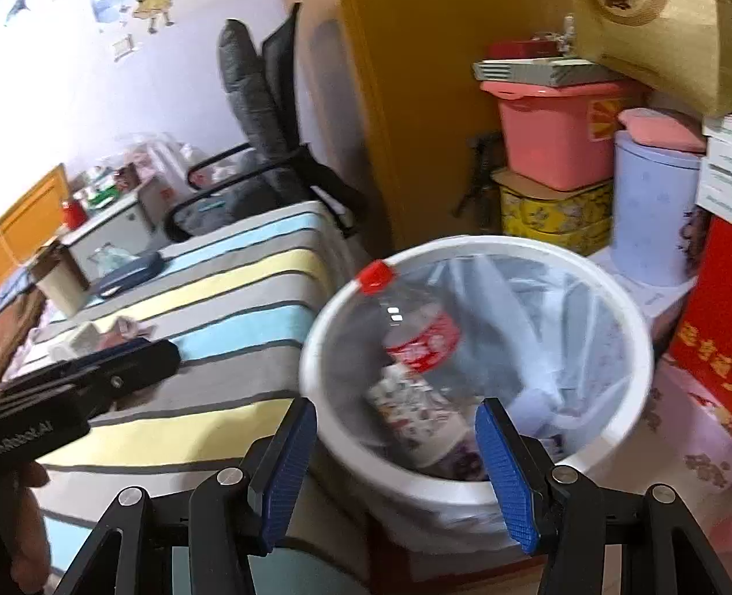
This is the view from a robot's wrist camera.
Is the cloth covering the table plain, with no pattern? No, it's striped
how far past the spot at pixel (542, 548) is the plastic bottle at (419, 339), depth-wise About 21.6 cm.
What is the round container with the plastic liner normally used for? Holding rubbish
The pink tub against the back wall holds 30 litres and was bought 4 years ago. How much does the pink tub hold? The pink tub holds 30 litres.
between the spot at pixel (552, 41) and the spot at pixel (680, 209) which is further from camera The spot at pixel (552, 41).
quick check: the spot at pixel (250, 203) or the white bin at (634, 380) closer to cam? The white bin at (634, 380).
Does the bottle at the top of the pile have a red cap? Yes, it does
